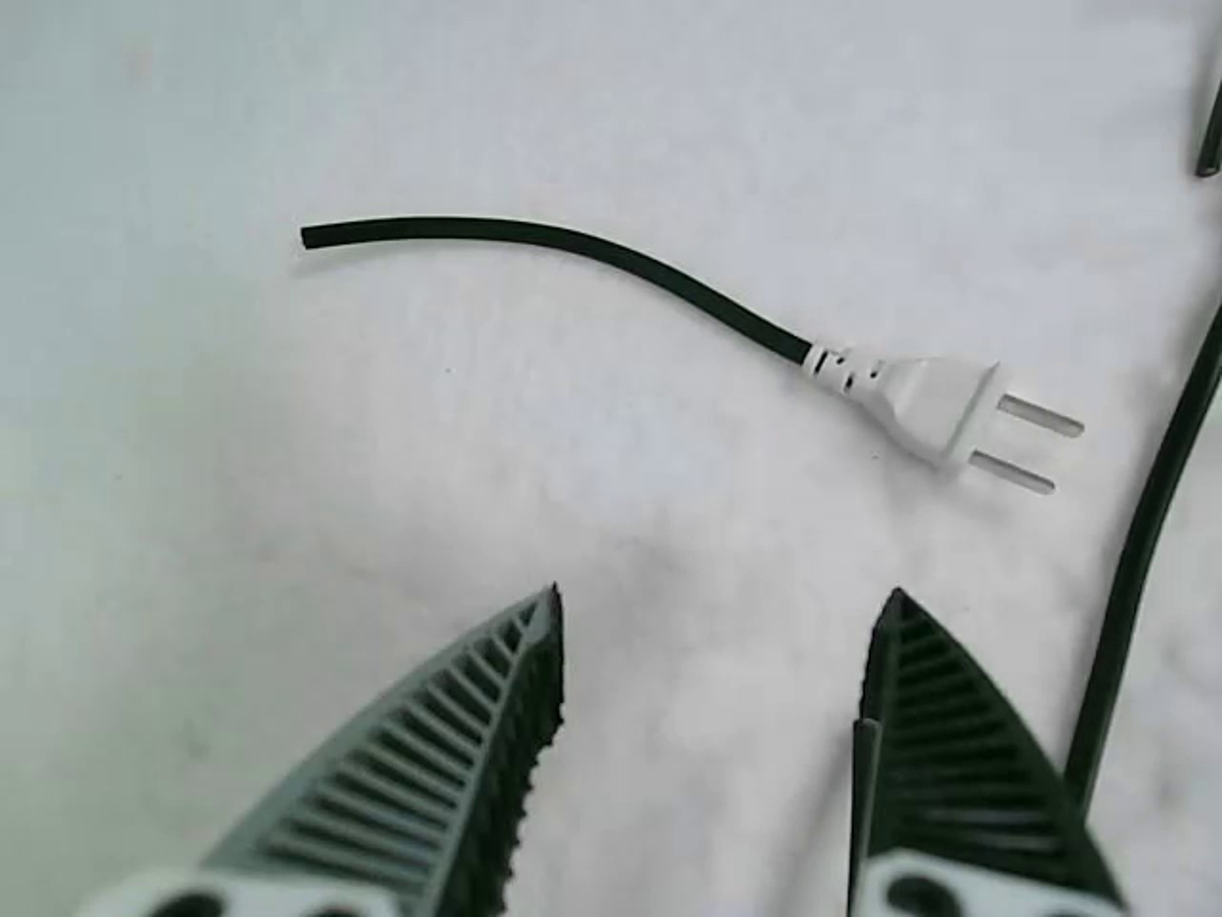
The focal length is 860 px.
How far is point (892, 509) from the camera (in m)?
0.18
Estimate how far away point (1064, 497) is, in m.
0.17
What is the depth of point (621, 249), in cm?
20.2
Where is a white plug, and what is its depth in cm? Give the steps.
Position in the image: (936, 402)
Opposite edges: (927, 462), (952, 359)
Apparent span = √((952 − 927)² + (462 − 359)²) = 106 px
Actual span ≈ 2.1 cm
Depth = focal length × actual span / apparent span = 860 × 2.1 / 106 = 17.0 cm
